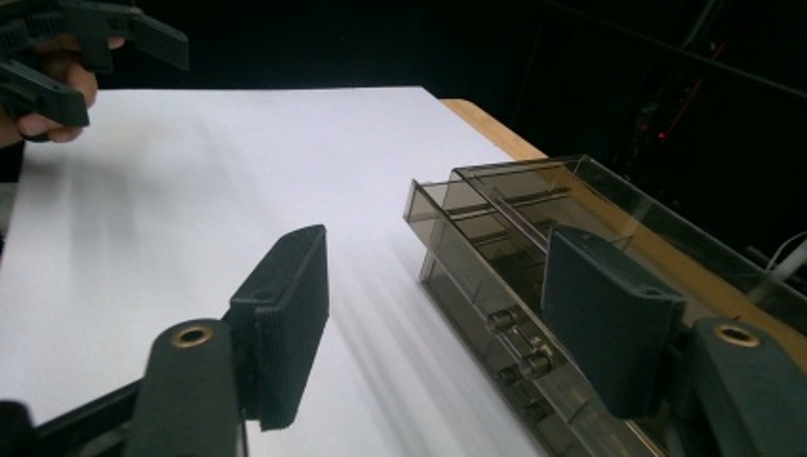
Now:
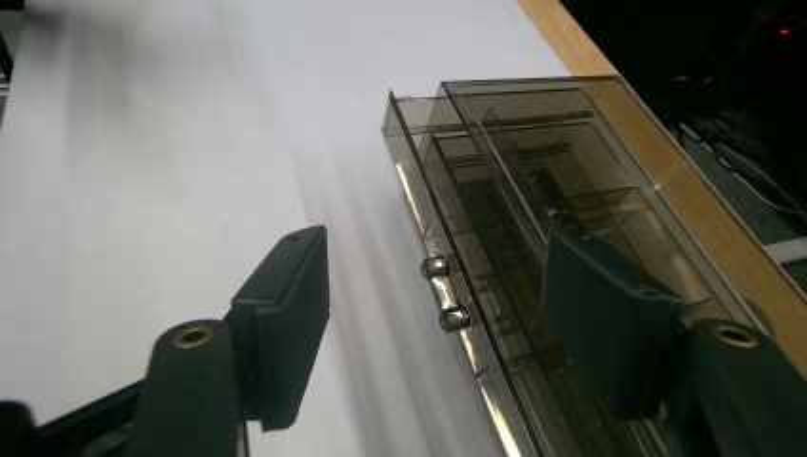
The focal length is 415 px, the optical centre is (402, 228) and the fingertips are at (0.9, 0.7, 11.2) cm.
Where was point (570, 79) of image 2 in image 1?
[548, 160]
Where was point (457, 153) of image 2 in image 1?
[475, 233]
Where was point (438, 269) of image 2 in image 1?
[506, 321]
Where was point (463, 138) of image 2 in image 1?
[477, 217]
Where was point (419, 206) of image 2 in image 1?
[461, 274]
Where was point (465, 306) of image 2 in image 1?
[542, 350]
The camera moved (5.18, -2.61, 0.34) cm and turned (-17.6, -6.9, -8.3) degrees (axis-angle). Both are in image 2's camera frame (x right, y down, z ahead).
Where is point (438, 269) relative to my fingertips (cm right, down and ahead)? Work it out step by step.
Match in image 1: (506, 321)
Lens distortion: small
With the camera's turn undone = (506, 321) rotated by (17.6, 6.9, 8.3) degrees = (552, 211)
Parallax in x = 552 − 438 = 114 px
Pixels from centre = 552 − 402 = 150 px
Depth = (focal length × move right − pixels from centre × move ahead) / parallax = (415 × 5.18 − 150 × 0.34) / 114 = (2149.7 − 51) / 114 = 2098.7 / 114 = 18.4 cm
Right of the camera = (x − centre x) × depth / focal length = (438 − 402) × 18.4 / 415 = 1.6 cm
Down from the camera = (y − centre y) × depth / focal length = (269 − 228) × 18.4 / 415 = 1.8 cm
From the fingertips = (right, down, depth) − fingertips = (1.6, 1.8, 18.4) − (0.9, 0.7, 11.2) = (0.7, 1.1, 7.2) cm
Between the fingers? no
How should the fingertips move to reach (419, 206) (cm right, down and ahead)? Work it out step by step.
Match in image 1: (461, 274)
Lens distortion: small
With the camera's turn undone = (461, 274) rotated by (17.6, 6.9, 8.3) degrees = (516, 157)
Parallax in x = 516 − 419 = 97 px
Pixels from centre = 516 − 402 = 114 px
Depth = (focal length × move right − pixels from centre × move ahead) / parallax = (415 × 5.18 − 114 × 0.34) / 97 = (2149.7 − 38.76) / 97 = 2110.94 / 97 = 21.8 cm
Right of the camera = (x − centre x) × depth / focal length = (419 − 402) × 21.8 / 415 = 0.9 cm
Down from the camera = (y − centre y) × depth / focal length = (206 − 228) × 21.8 / 415 = -1.2 cm
From the fingertips = (right, down, depth) − fingertips = (0.9, -1.2, 21.8) − (0.9, 0.7, 11.2) = (0.0, -1.9, 10.6) cm
Between the fingers? no
